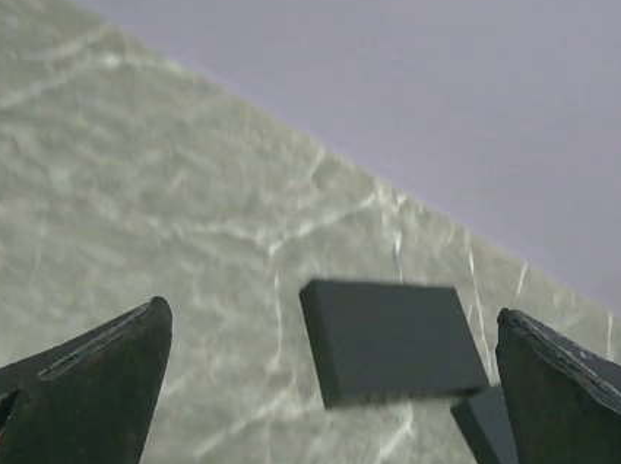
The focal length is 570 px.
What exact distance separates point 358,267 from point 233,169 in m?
0.142

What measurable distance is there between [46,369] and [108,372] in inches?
0.70

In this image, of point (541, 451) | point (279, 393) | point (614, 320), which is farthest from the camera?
point (614, 320)

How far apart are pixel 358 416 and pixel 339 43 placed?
1.057 feet

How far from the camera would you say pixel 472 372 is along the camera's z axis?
48.1cm

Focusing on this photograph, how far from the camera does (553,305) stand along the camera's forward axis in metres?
0.646

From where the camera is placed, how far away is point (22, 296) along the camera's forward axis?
36.2 centimetres

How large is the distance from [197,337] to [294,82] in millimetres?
270

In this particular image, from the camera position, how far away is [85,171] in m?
0.436

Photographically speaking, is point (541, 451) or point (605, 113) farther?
point (605, 113)

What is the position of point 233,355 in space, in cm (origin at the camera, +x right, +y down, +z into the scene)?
(-5.5, 8.8, 41.0)

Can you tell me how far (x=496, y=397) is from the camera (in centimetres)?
47.8

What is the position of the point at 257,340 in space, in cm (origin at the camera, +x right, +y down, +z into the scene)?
(-3.8, 8.1, 42.7)

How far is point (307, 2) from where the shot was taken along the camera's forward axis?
0.495 metres

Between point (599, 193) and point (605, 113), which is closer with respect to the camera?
point (605, 113)

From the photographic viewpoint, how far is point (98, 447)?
11.1cm

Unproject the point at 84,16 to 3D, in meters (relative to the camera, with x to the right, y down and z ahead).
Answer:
(-0.200, -0.191, 0.528)

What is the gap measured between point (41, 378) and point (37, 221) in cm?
33.2

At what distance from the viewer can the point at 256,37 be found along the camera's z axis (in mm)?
527

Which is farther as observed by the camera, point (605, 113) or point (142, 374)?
point (605, 113)

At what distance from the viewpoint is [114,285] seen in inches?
15.61

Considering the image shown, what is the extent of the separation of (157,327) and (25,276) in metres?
0.267

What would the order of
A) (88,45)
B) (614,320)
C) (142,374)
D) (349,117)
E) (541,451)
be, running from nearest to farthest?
(541,451) < (142,374) < (88,45) < (349,117) < (614,320)
